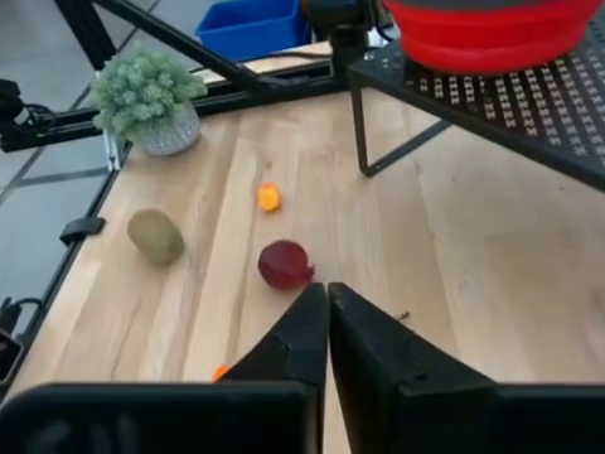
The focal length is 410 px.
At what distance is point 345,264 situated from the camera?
408 millimetres

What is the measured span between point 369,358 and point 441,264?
0.341m

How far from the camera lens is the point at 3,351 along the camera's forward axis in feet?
1.257

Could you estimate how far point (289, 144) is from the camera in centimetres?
56.6

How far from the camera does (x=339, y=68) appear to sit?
61.0 centimetres

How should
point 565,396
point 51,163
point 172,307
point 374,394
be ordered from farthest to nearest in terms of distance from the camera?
point 51,163
point 172,307
point 374,394
point 565,396

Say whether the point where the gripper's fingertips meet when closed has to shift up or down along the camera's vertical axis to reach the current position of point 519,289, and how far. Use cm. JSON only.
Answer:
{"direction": "down", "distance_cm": 3.4}

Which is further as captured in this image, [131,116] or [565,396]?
[131,116]

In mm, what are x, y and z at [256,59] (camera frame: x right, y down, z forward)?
(-88, -317, 768)

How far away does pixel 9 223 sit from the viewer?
207.7 cm

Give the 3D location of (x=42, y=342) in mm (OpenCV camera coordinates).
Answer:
(-276, 122, 414)

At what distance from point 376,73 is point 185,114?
0.979ft

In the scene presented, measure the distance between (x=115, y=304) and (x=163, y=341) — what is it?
0.084 meters

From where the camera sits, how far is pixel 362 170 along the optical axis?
0.488 metres

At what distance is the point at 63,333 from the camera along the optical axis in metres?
0.416

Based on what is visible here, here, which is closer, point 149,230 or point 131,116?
point 149,230

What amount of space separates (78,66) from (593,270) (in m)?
3.826

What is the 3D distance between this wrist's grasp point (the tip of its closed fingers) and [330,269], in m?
0.299

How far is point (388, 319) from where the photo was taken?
0.267ft

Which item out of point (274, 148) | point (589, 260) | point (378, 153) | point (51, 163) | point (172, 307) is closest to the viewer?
point (589, 260)

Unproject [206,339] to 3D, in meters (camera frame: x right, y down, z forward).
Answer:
(-0.092, 0.107, 0.380)

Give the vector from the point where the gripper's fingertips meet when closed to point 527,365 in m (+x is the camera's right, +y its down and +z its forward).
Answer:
(0.164, 0.085, 0.202)

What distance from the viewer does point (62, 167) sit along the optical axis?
93.16 inches

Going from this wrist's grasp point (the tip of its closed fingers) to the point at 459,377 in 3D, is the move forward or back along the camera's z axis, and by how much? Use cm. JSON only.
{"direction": "back", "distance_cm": 5.0}

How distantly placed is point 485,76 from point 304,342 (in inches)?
13.13

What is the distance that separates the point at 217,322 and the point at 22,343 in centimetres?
21.1

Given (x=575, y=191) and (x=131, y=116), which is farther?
(x=131, y=116)
